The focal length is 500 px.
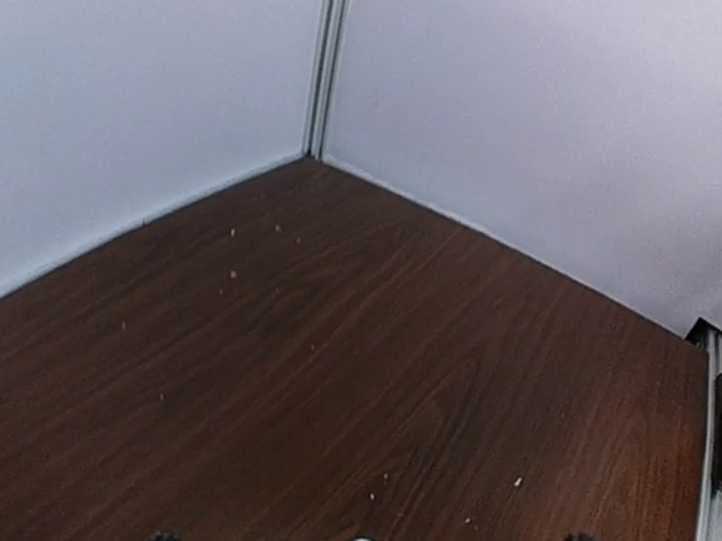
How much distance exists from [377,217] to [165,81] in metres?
0.339

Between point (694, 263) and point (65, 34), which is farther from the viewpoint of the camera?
point (694, 263)

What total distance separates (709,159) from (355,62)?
558 millimetres

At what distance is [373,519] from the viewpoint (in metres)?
0.326

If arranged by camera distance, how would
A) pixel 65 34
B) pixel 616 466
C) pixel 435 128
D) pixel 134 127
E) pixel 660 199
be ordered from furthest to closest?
pixel 435 128, pixel 660 199, pixel 134 127, pixel 65 34, pixel 616 466

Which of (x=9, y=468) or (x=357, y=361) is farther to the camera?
(x=357, y=361)

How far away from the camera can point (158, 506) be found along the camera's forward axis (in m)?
0.304

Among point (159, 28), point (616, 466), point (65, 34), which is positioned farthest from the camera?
point (159, 28)

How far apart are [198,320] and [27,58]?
12.87 inches

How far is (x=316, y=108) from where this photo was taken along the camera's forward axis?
83.2cm

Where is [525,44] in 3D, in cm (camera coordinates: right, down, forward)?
(22.5, -31.6, 61.6)

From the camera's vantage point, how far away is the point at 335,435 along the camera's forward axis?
1.259 ft

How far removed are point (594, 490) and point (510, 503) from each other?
8.6 centimetres

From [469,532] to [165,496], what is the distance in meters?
0.225

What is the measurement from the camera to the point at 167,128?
1.948 ft

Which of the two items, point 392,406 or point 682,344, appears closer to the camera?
point 392,406

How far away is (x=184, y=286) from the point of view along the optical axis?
1.653ft

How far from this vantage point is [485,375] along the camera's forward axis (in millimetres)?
468

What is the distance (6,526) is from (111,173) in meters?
0.418

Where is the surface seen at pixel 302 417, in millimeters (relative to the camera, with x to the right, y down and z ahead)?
(-48, 120, 392)

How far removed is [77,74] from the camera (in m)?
0.452

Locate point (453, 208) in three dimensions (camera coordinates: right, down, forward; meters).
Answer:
(0.147, -0.100, 0.784)

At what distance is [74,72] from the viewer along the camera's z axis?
17.62 inches
